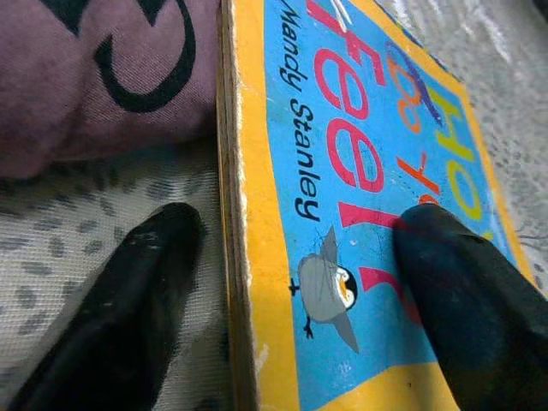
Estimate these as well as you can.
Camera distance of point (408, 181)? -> roughly 129 mm
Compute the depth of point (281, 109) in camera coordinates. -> roughly 96 mm
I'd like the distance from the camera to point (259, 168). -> roughly 82 mm
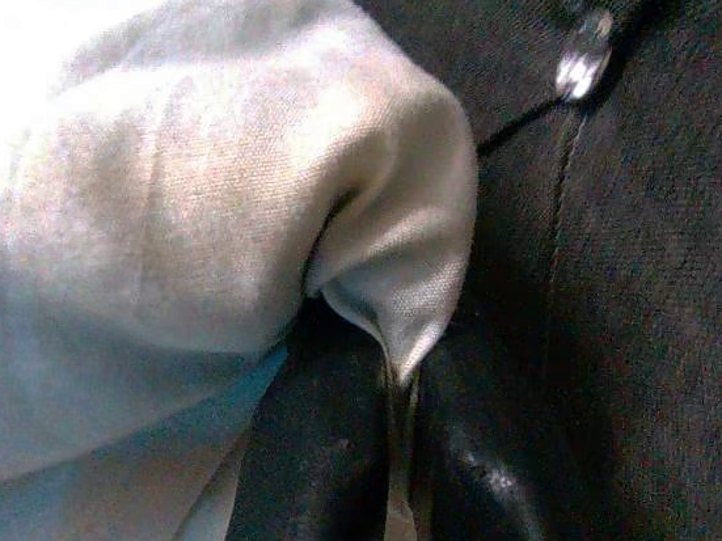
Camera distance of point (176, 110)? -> roughly 61 mm
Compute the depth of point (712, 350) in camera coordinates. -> roughly 77 mm
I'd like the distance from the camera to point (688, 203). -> roughly 79 mm
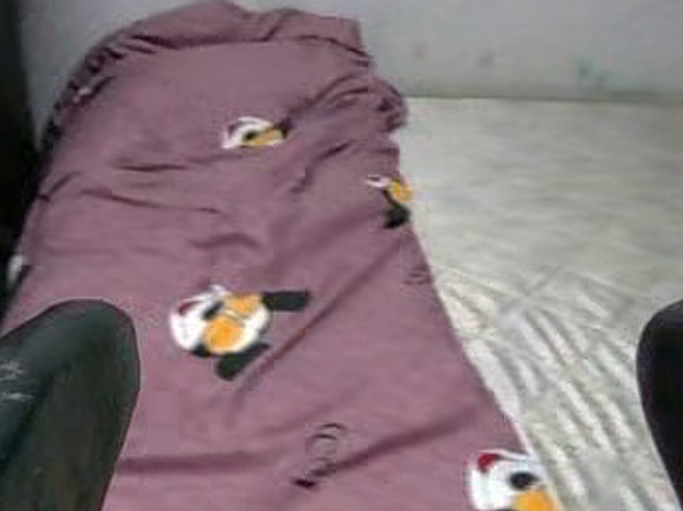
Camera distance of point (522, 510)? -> roughly 557 mm
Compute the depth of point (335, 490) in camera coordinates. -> roughly 557 mm
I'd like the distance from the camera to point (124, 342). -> roughly 101 mm
